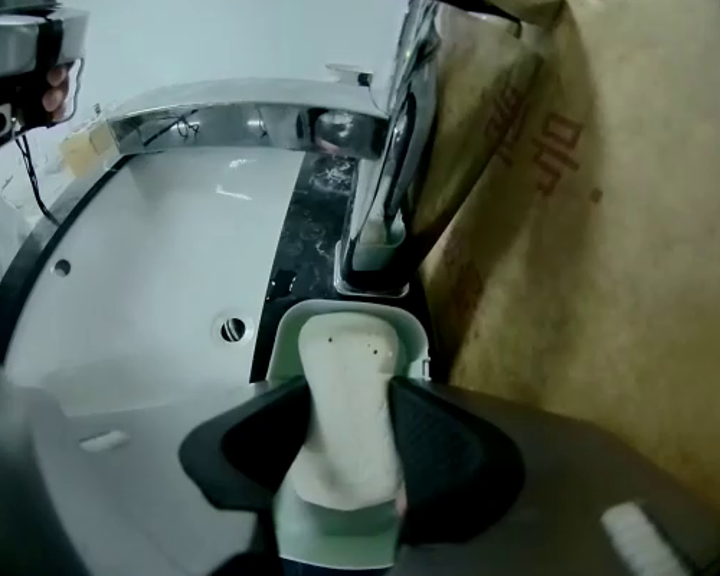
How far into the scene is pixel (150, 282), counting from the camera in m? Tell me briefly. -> 0.249 m from the camera.
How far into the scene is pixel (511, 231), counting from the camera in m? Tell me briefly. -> 0.072 m from the camera.
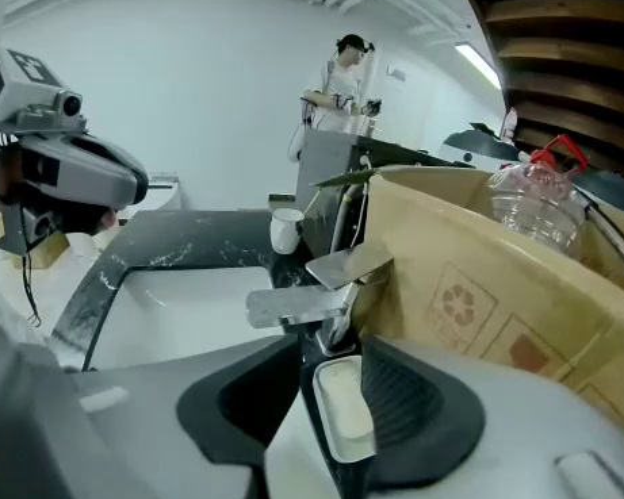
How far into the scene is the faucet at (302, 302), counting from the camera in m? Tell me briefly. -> 0.228 m from the camera.
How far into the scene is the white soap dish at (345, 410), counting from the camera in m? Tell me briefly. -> 0.208 m from the camera.
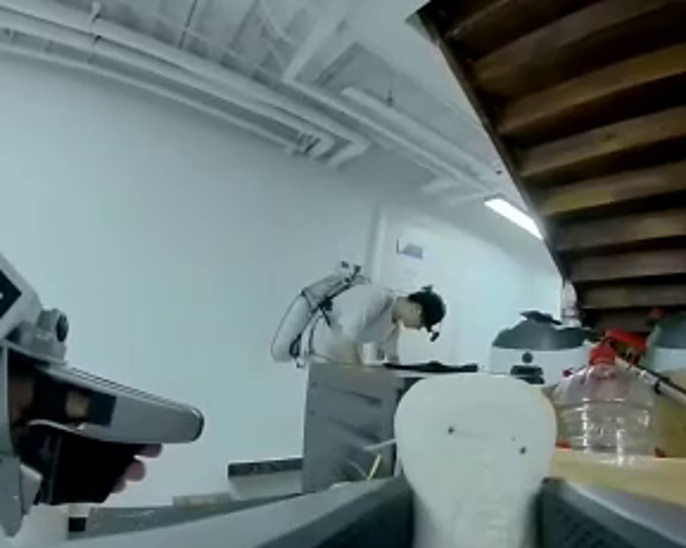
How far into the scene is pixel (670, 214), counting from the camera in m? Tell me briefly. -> 1.393 m from the camera.
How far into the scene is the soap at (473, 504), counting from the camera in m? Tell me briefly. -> 0.086 m from the camera.
